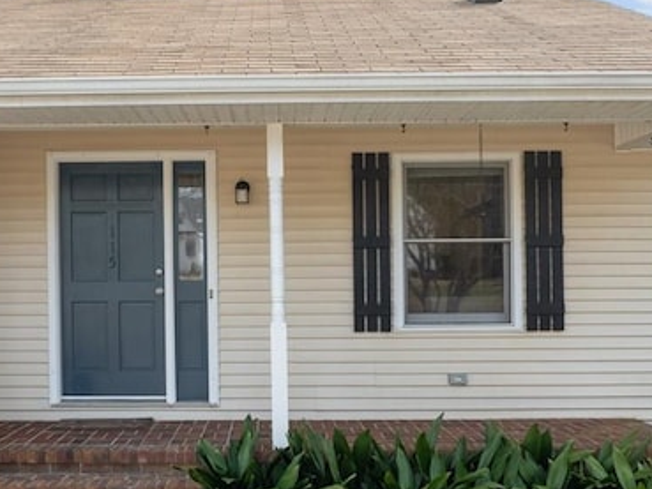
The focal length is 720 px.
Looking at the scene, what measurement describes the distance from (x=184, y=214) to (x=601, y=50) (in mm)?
3038

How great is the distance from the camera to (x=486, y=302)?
5.71 meters

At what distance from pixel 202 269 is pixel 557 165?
2.79 metres

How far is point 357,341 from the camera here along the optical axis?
5480 millimetres

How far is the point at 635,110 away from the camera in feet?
15.1

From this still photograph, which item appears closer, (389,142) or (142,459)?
(142,459)

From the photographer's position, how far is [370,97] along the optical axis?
4.12 meters

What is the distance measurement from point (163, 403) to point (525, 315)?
281cm

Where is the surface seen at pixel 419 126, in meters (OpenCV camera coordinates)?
(0.69, -0.88, 5.53)

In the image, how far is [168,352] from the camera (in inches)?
210

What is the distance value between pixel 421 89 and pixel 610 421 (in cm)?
304

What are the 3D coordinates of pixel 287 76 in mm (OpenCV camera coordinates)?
(-224, -930, 4030)

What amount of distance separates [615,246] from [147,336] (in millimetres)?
3620

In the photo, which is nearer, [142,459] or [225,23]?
[142,459]

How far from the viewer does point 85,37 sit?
197 inches

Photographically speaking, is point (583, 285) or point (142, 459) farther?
point (583, 285)

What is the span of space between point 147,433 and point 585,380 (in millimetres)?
3286

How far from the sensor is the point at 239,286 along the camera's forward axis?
541 centimetres

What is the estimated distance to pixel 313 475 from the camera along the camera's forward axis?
3.82m

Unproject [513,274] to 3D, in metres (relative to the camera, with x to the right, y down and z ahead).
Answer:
(1.41, 0.23, 5.65)

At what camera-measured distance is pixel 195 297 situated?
5.40m
